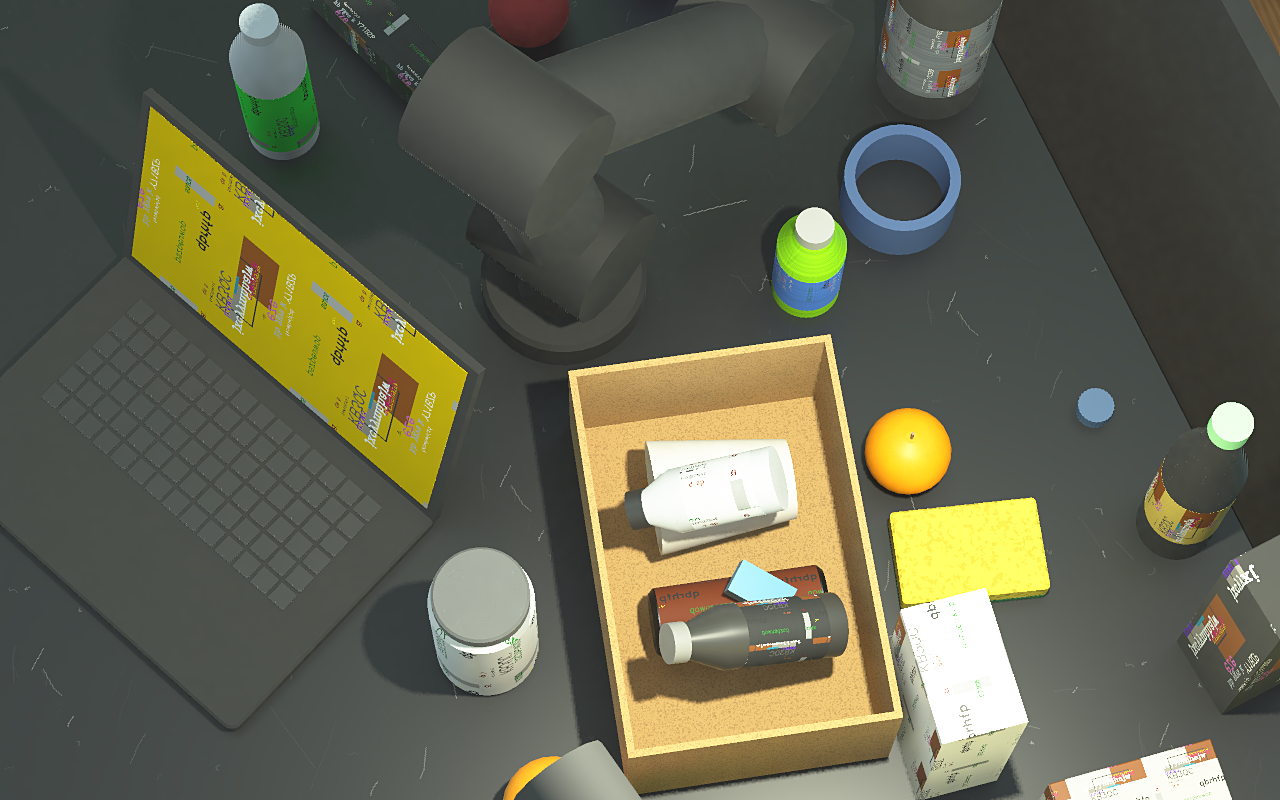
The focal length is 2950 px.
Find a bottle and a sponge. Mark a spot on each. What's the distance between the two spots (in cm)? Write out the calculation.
Bottle: at (759, 633), depth: about 213.7 cm
Sponge: at (969, 552), depth: about 226.4 cm
Gap in the image plane: about 17.4 cm
Depth gap = 226.4 - 213.7 = 12.7 cm
Total distance = sqrt(gap in the image plane^2 + depth gap^2) = sqrt(17.4^2 + 12.7^2) = 21.5 cm
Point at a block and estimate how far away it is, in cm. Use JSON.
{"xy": [756, 584], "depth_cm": 219.9}
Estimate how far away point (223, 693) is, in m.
2.232
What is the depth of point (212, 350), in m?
2.329
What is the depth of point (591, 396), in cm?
225.4
